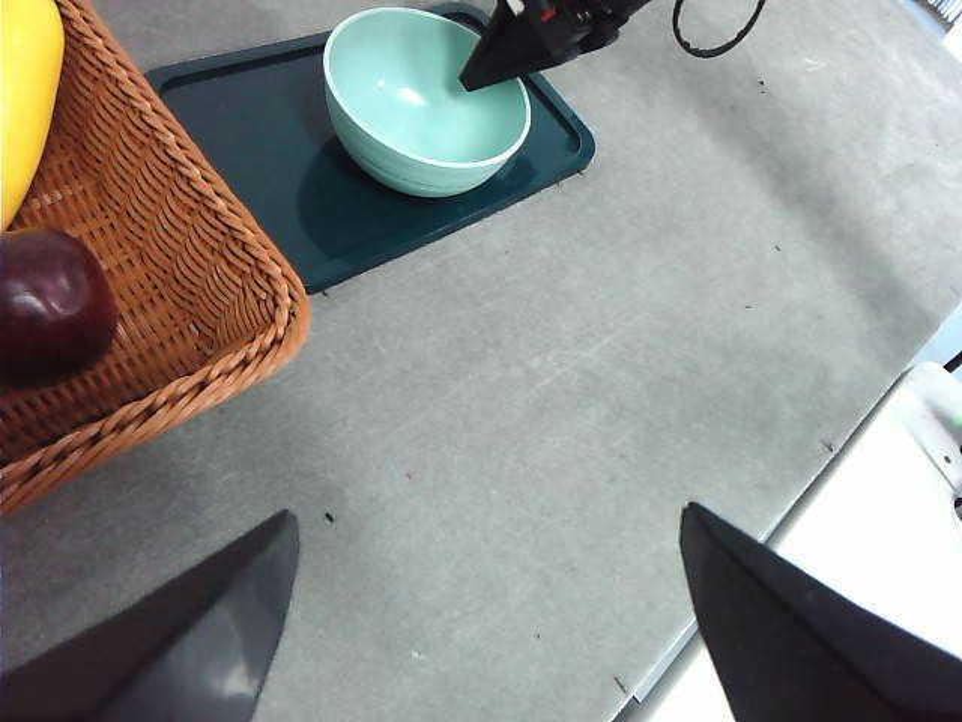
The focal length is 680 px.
### Along the direction of approach, how far does the plum lie ahead of the tips, in cm? Round it.
14 centimetres

### what's the side-to-side gap from the fingers to the plum
Measure in cm. Round it.
left 16 centimetres

### wrist view, how much up or down to line the jaws with the bowl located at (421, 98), in cm? Round it.
up 8 centimetres

